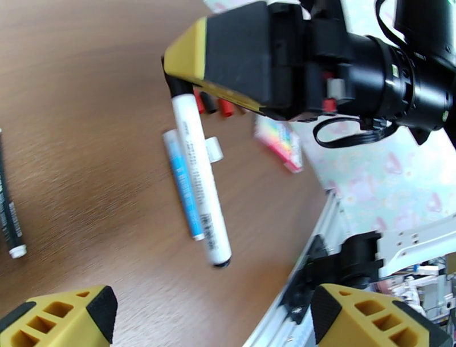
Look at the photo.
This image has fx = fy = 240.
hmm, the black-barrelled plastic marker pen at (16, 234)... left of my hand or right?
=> left
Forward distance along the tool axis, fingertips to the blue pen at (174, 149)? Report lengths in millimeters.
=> 210 mm
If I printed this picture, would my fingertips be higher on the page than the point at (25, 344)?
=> yes
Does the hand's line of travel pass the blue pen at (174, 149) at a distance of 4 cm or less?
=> no
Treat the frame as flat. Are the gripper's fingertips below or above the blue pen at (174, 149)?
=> below
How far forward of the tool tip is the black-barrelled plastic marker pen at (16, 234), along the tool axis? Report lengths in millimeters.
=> 43 mm
